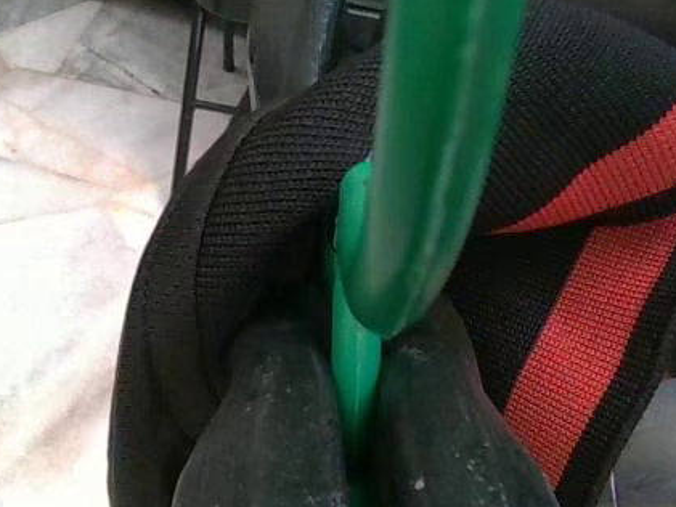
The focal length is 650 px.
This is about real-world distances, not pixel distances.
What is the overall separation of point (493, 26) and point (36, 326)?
915mm

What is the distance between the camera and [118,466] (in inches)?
4.18

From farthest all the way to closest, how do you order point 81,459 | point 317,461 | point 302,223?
point 81,459 → point 302,223 → point 317,461

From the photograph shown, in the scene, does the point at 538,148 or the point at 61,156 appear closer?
the point at 538,148

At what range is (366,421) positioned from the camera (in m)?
0.068

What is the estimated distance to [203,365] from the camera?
0.277 feet

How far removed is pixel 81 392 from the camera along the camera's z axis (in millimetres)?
815

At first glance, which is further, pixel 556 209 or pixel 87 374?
pixel 87 374

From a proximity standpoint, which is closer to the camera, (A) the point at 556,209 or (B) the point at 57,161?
(A) the point at 556,209

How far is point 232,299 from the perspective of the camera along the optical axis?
3.22 inches

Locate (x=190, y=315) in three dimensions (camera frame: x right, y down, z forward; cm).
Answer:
(-1.9, 0.8, 8.3)

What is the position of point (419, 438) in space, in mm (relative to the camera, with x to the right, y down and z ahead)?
(8, 18, 60)

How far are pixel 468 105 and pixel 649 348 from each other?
5.9 cm

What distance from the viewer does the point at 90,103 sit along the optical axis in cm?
116.0

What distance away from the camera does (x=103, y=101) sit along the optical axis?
3.838ft

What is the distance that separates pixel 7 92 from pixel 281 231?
124.4 centimetres

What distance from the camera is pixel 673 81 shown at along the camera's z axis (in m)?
0.088

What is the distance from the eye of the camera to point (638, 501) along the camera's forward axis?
263 millimetres

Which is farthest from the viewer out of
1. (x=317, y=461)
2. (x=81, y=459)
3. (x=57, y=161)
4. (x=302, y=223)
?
(x=57, y=161)

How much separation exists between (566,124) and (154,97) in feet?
3.980

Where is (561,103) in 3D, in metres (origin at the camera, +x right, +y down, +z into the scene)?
(0.029, -0.019, 0.087)

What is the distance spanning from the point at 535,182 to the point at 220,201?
0.139 ft

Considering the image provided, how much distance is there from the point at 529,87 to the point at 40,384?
85.5 centimetres
